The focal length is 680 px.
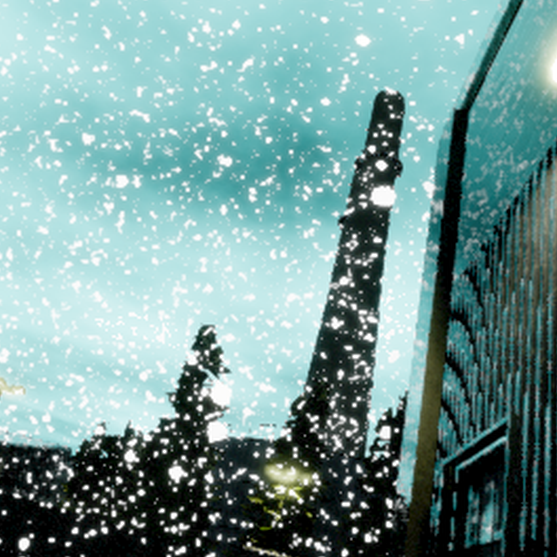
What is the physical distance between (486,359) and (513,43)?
3.42 m

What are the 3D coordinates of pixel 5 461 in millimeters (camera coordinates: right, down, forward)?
(-15865, 10462, 39298)

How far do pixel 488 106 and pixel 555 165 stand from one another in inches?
110

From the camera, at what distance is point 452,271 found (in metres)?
7.40

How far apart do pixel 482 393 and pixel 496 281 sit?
0.95 metres

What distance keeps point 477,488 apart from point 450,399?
3.30ft

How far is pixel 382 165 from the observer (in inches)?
402

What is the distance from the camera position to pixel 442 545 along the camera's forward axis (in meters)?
5.69

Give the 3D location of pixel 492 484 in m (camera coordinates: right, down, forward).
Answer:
(1.63, 1.55, 5.28)

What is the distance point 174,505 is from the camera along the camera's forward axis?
44557mm

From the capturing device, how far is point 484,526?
17.3 feet

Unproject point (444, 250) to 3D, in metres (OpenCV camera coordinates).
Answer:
(1.83, -0.34, 7.51)

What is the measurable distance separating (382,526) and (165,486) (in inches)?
555

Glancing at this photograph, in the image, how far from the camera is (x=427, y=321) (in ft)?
23.9

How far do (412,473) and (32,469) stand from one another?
4305 centimetres

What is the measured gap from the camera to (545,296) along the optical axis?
457cm

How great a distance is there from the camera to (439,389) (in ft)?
22.3

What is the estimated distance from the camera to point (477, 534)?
537cm
